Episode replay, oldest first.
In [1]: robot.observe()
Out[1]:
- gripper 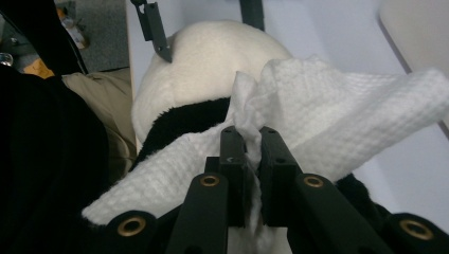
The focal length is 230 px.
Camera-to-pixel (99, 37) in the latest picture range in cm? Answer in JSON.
{"answer_cm": 120.2}

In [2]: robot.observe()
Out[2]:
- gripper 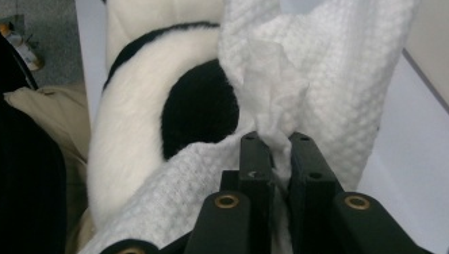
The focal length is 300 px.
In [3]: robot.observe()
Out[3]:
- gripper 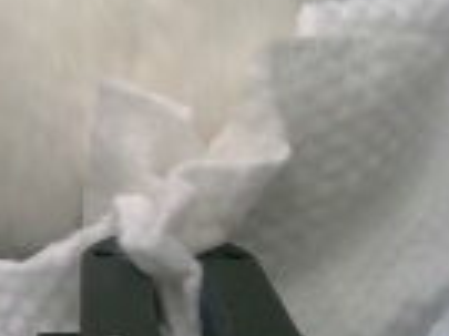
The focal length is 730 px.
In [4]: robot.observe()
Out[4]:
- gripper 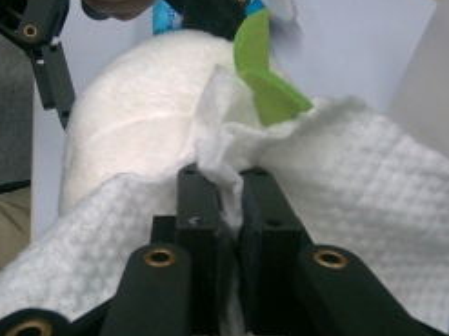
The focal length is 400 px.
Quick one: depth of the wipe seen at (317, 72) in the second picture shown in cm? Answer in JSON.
{"answer_cm": 12.7}

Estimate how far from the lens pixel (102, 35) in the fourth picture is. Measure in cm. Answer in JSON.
{"answer_cm": 46.7}

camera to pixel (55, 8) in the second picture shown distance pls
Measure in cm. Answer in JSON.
{"answer_cm": 143.4}

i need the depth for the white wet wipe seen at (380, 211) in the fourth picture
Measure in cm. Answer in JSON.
{"answer_cm": 11.5}

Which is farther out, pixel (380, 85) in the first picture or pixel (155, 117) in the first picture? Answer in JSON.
{"answer": "pixel (155, 117) in the first picture"}

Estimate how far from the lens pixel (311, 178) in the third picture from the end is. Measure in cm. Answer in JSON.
{"answer_cm": 7.3}

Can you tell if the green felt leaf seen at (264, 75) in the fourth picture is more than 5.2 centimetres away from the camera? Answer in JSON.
{"answer": true}

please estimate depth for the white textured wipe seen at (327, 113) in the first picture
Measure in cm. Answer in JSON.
{"answer_cm": 11.9}

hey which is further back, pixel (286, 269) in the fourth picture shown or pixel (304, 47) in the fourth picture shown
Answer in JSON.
{"answer": "pixel (304, 47) in the fourth picture shown"}

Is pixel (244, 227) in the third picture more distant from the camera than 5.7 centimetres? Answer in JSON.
{"answer": true}

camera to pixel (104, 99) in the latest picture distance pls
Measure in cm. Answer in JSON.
{"answer_cm": 13.5}

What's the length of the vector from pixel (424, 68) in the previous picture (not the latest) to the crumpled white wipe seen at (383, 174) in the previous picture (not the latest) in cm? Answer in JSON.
{"answer_cm": 1.8}

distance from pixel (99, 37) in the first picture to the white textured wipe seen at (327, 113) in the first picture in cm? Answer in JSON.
{"answer_cm": 137.7}

